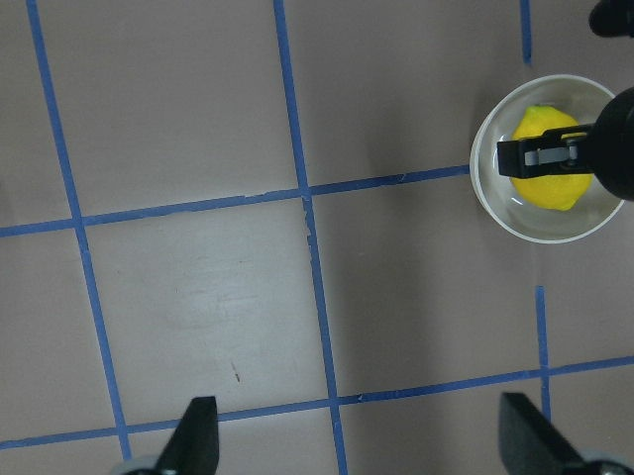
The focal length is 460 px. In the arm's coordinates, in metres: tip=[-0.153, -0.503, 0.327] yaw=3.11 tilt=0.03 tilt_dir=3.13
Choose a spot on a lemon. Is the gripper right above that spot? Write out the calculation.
Lemon: at (551, 192)
Where the gripper would land: (323, 258)
Offset right in the picture ≈ 0.207 m
Offset up in the picture ≈ 0.067 m
Picture right, in the arm's axes = (cos(yaw), sin(yaw)) = (cos(3.11), sin(3.11)) = (-1.000, 0.032)
Picture up, in the arm's axes = (-sin(yaw), cos(yaw)) = (-0.032, -1.000)
Move = offset right × picture right + offset up × picture up = 0.207 × (-1.000, 0.032) + 0.067 × (-0.032, -1.000) = (-0.209, -0.060) m
Target = tip + move = (-0.153, -0.503) + (-0.209, -0.060) = (-0.362, -0.563) m
Length of the move = √((-0.209)² + (-0.060)²) = 0.217 m
Lined up (within 0.02 m)? 0.217 ≥ 0.02, so no
